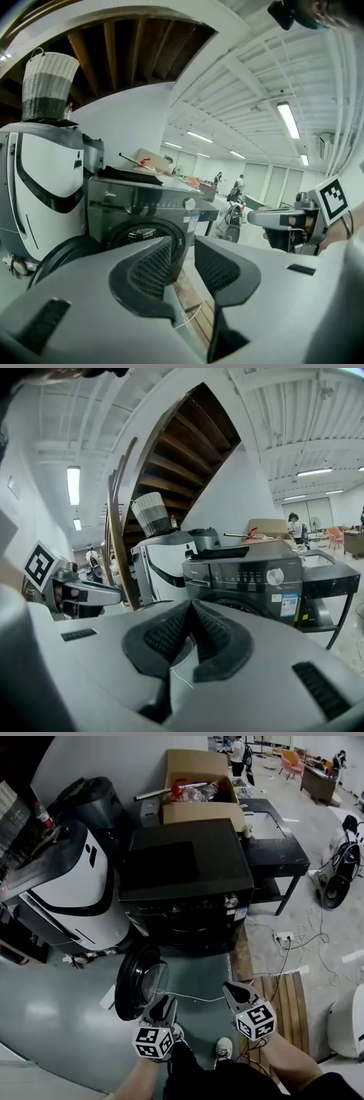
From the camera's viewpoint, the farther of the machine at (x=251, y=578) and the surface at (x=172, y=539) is the surface at (x=172, y=539).
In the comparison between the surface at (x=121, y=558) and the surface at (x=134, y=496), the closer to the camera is the surface at (x=134, y=496).
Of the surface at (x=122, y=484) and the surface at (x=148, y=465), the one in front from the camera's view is the surface at (x=148, y=465).
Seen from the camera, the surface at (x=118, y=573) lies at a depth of 188 cm.
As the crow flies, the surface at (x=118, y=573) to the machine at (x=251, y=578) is 213 cm.
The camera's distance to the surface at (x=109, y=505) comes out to 152 cm.
